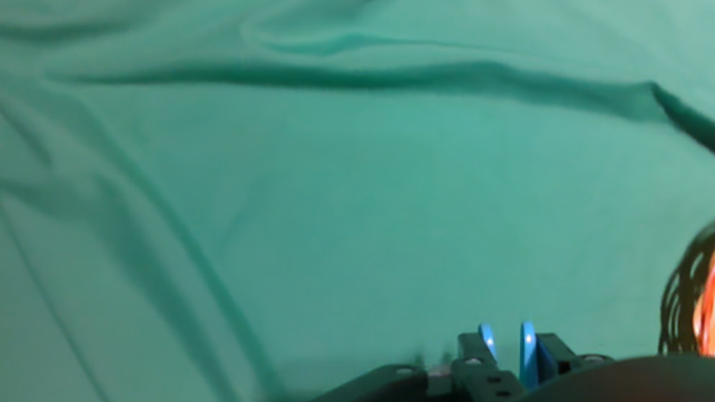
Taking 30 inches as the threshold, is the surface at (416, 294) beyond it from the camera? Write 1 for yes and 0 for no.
0
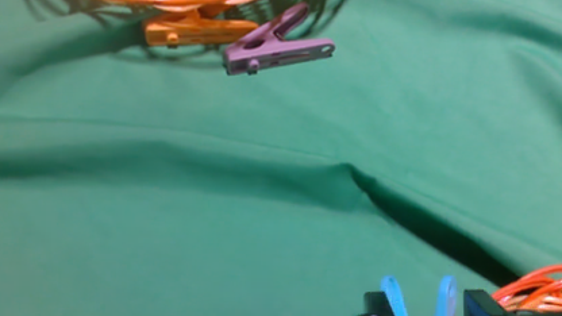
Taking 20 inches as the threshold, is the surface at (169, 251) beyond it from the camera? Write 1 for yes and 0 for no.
0
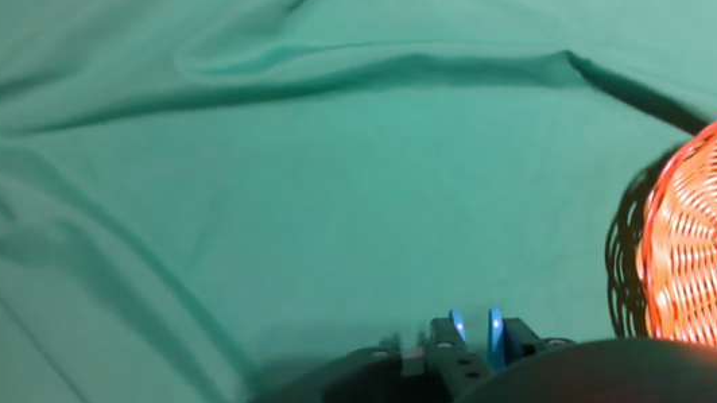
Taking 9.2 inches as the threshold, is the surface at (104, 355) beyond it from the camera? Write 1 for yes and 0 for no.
1
